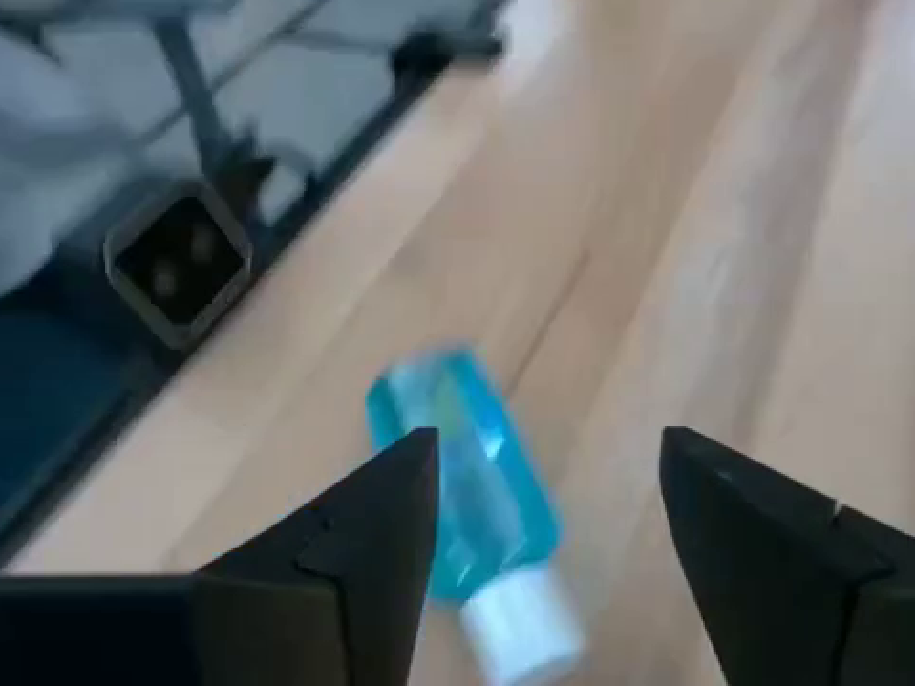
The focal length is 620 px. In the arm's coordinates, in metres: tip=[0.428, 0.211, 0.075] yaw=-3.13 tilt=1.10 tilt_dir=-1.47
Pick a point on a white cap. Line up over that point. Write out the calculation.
White cap: at (518, 620)
Where the gripper would land: (571, 586)
Gap right in the image ~ -0.011 m
Gap up in the image ~ -0.014 m
Image right, in the arm's axes = (cos(yaw), sin(yaw)) = (cos(-3.13), sin(-3.13)) = (-1.000, -0.012)
Image up, in the arm's axes = (-sin(yaw), cos(yaw)) = (0.012, -1.000)
Move = gap right * image right + gap up * image up = -0.011 * (-1.000, -0.012) + (-0.014) * (0.012, -1.000) = (0.011, 0.014) m
Target = tip + move = (0.428, 0.211) + (0.011, 0.014) = (0.439, 0.225) m
Distance to move = sqrt(0.011**2 + 0.014**2) = 0.018 m
Lined up already (within 0.02 m)? 0.018 < 0.02, so yes
